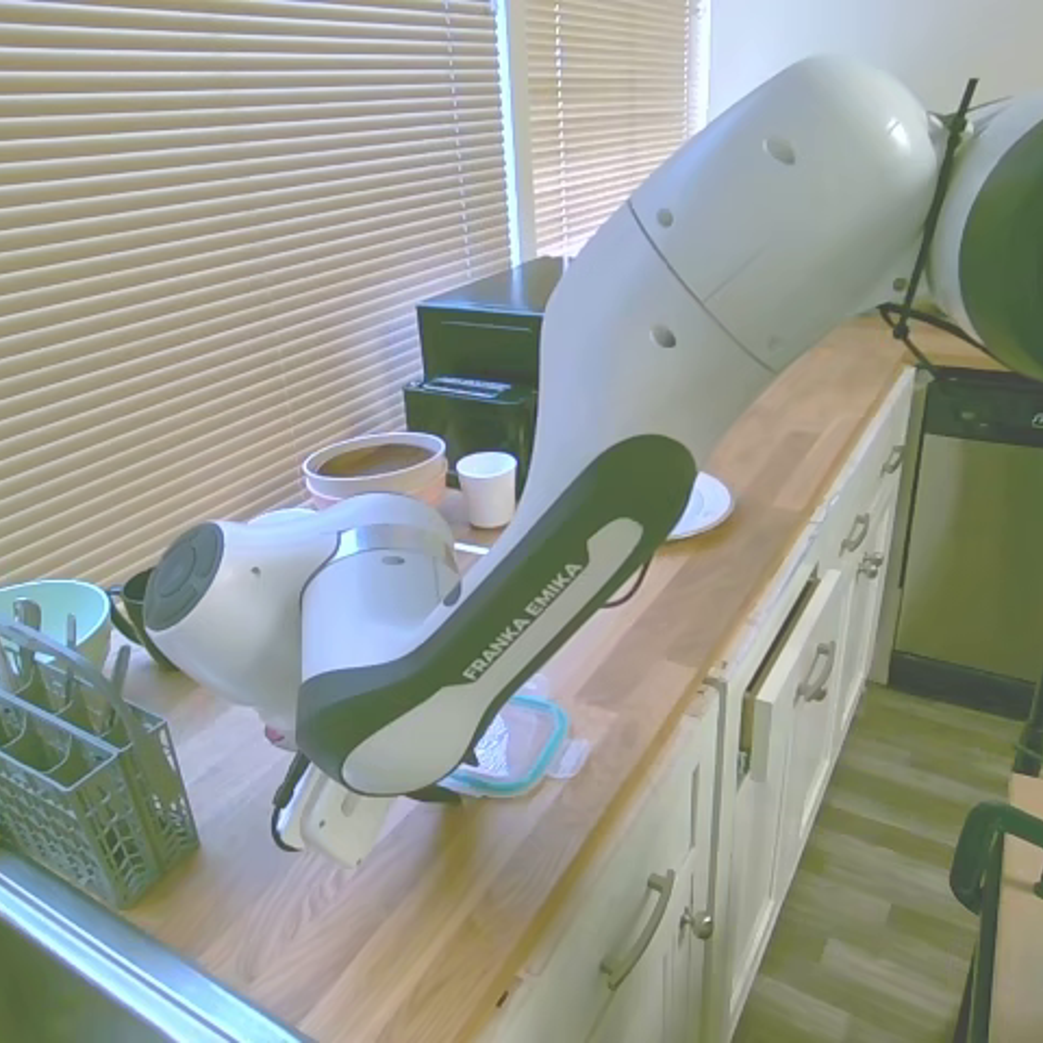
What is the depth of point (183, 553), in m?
0.493
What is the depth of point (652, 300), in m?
0.362
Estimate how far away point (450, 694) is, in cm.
41.8
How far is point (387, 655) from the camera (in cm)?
42.8
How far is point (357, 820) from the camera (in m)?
0.610
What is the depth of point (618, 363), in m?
0.370
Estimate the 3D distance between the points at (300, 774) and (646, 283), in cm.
40.0
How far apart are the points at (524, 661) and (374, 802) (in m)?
0.268
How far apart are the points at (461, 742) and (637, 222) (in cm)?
26.7
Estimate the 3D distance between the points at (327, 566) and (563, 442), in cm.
17.6
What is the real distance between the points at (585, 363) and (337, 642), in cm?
19.4
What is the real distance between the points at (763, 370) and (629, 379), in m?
0.063
